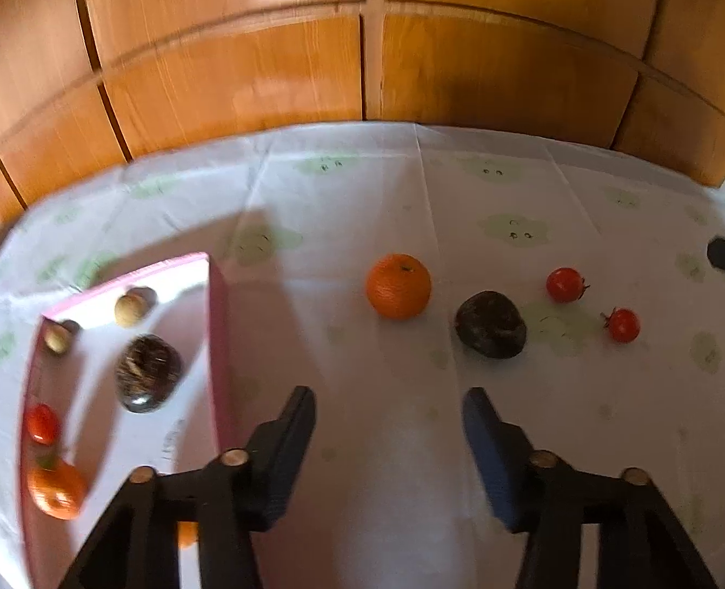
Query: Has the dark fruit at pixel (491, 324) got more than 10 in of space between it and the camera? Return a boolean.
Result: false
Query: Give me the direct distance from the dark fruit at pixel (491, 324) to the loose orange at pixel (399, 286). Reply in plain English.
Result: ~2.2 in
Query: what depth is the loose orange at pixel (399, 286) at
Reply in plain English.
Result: Somewhere near 7.3 in.
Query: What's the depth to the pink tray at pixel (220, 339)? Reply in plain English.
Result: It's about 7.3 in away.
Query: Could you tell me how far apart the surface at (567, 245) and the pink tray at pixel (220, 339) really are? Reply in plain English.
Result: Roughly 11.0 in in a straight line.
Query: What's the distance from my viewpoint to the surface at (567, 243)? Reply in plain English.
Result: About 9.8 in from the camera.
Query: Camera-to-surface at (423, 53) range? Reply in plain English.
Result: Somewhere near 12.2 in.
